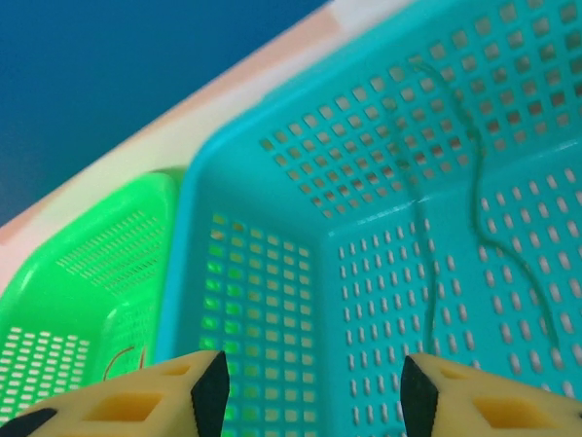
### gripper stays still: does the green basket at (81, 304) need to go right to line up with it? (Y/N)
Y

### For the green basket at (81, 304) to end up at the teal basket at (327, 213), does it shift right or left?
right

### Vertical direction only, in the image: which way is the green basket at (81, 304) from the teal basket at (327, 213), up or down?
down

### Toward the green basket at (81, 304): does the teal basket at (327, 213) go closer to the camera or farther from the camera?
farther

